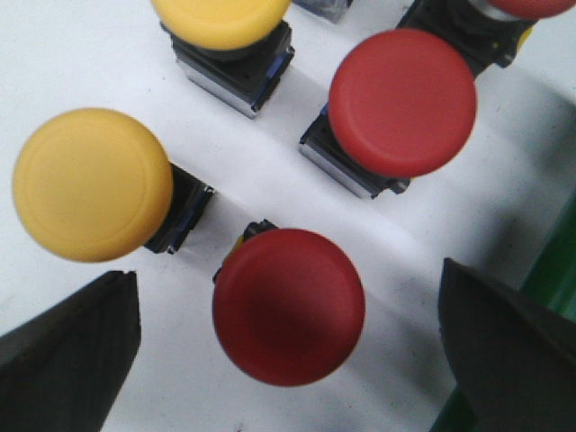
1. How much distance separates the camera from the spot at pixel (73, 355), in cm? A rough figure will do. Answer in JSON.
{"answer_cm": 8}
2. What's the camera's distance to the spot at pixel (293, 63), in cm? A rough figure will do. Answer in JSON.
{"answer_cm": 19}
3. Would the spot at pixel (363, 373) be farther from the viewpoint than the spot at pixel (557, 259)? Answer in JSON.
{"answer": true}
